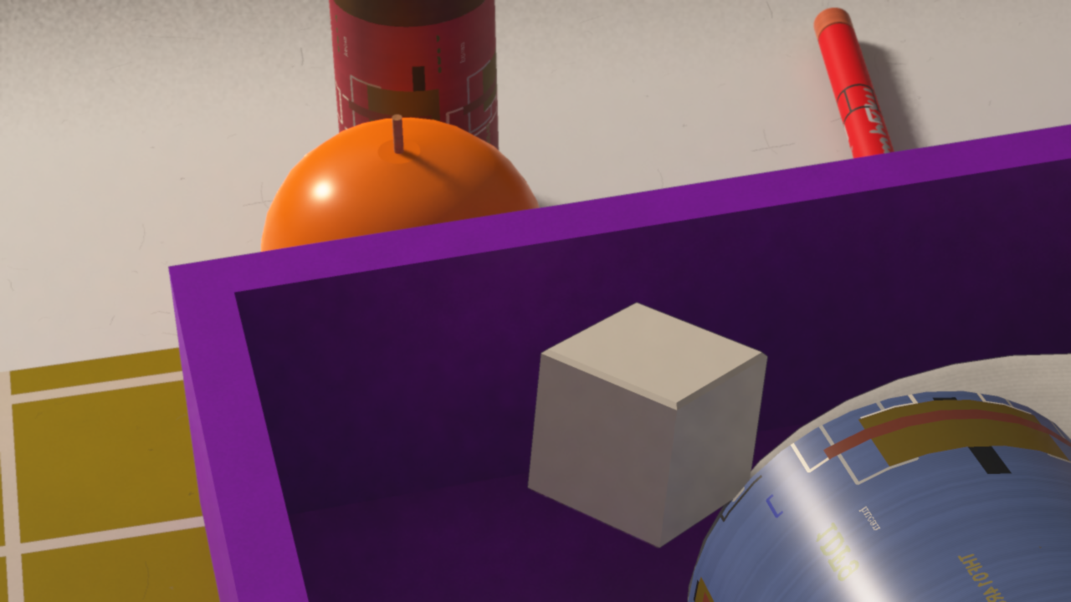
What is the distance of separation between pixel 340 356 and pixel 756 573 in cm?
17.2

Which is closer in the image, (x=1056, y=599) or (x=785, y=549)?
(x=1056, y=599)

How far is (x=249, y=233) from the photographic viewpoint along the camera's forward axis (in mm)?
700

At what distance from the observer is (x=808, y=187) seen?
0.587 m

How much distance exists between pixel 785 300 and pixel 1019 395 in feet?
0.228

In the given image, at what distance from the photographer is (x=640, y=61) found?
2.514 feet

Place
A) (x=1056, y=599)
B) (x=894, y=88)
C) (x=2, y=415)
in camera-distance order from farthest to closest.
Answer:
1. (x=894, y=88)
2. (x=2, y=415)
3. (x=1056, y=599)

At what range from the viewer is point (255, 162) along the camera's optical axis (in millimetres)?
727

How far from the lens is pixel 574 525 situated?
601 millimetres

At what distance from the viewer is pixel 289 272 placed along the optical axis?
564 millimetres

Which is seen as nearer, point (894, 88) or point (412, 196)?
point (412, 196)

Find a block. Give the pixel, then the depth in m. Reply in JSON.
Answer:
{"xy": [646, 422], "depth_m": 0.507}

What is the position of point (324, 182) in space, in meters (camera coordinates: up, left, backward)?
(0.029, 0.052, -0.610)

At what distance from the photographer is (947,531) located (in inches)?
16.21

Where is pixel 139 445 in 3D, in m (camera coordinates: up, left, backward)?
(-0.037, 0.102, -0.630)

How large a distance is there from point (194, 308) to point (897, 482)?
19.3 cm

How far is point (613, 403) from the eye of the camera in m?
0.511
